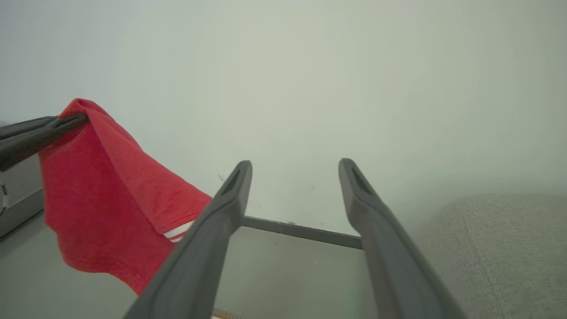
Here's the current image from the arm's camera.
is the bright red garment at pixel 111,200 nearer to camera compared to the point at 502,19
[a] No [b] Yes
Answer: b
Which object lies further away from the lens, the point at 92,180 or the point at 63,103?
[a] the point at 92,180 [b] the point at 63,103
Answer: b
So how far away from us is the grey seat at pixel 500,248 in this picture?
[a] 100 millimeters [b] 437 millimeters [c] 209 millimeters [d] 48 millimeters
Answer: c
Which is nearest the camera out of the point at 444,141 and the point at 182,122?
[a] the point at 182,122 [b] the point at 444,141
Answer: b
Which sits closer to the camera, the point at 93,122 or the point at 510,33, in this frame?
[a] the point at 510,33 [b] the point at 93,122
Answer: b
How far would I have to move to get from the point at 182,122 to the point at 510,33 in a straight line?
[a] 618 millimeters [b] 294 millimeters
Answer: a
